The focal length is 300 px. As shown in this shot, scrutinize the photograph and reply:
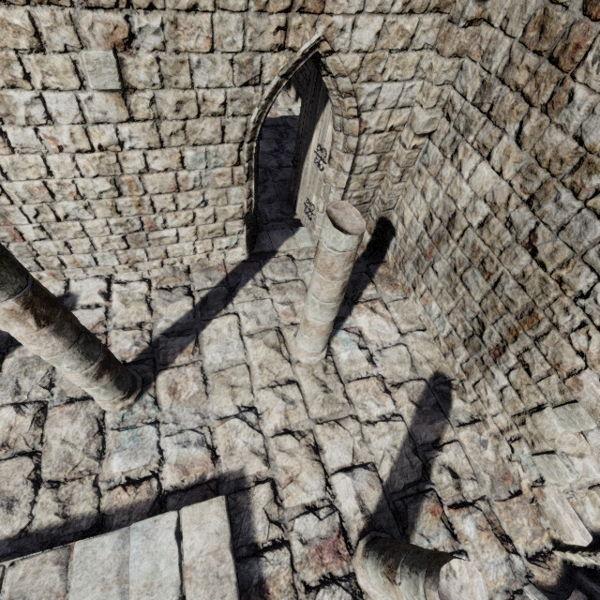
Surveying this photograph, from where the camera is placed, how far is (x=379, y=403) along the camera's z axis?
5594 millimetres

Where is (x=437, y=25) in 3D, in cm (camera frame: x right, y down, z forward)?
(208, -415, 454)

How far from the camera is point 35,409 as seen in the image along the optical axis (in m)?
4.94

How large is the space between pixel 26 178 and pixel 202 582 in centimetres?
626

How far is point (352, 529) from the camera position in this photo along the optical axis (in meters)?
4.46

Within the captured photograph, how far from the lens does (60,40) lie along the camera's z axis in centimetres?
360

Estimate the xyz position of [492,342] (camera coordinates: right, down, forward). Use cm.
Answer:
(324, 72, 505)

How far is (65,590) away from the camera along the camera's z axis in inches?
141

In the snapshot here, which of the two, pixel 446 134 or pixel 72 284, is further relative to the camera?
pixel 72 284

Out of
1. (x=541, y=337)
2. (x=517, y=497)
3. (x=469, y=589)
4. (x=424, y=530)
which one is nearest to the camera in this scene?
(x=469, y=589)

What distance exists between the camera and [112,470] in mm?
4562

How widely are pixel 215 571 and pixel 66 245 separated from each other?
19.7 ft

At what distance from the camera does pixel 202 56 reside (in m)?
4.11

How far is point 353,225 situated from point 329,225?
0.96 feet

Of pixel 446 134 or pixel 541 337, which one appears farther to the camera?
pixel 446 134

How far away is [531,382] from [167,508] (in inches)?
224

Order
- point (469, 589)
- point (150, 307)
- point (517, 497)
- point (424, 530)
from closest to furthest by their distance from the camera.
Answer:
point (469, 589), point (424, 530), point (517, 497), point (150, 307)

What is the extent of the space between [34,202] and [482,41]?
294 inches

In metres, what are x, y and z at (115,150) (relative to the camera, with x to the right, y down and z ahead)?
(-2.90, -2.35, 4.72)

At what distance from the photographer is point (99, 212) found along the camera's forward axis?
5457mm

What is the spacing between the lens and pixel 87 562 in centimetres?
371

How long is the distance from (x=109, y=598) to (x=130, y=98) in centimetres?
643
